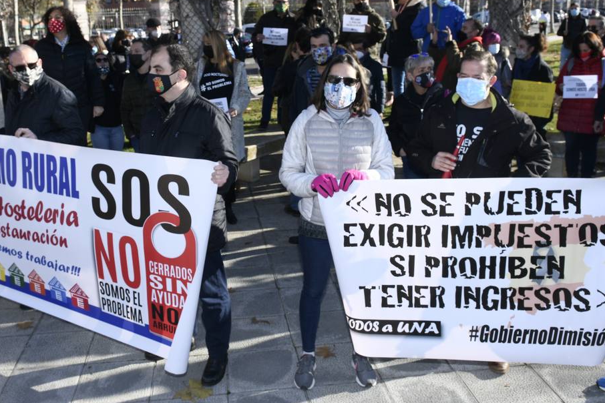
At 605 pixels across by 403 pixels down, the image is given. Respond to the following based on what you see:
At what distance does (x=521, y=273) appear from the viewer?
352 cm

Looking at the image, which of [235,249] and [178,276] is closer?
[178,276]

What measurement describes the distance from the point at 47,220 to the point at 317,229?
189 centimetres

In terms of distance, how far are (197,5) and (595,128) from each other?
4.61 meters

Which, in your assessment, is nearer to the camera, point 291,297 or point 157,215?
point 157,215

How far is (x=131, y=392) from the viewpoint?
375 cm

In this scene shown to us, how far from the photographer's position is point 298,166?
140 inches

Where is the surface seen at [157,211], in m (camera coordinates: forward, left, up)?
(3.53, 0.85, -0.06)

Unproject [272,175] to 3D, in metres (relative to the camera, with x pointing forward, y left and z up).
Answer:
(8.48, 0.43, 0.36)

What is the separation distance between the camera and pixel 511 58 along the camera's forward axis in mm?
8582

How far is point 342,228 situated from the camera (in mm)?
3401

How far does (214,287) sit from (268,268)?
5.91ft

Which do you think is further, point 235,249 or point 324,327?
point 235,249

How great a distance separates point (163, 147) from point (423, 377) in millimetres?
2145

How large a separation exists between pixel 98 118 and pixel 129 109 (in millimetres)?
773

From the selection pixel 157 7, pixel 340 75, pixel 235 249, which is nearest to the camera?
pixel 340 75

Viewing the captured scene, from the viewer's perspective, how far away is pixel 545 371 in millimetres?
3943

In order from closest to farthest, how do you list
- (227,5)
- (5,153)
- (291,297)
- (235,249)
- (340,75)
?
(340,75) < (5,153) < (291,297) < (235,249) < (227,5)

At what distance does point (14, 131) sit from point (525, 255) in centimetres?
375

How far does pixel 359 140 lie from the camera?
349 centimetres

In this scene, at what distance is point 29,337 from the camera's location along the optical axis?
440 centimetres

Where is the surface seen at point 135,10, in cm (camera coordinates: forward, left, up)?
(5722, 1615, 1848)

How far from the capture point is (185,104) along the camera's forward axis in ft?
11.8
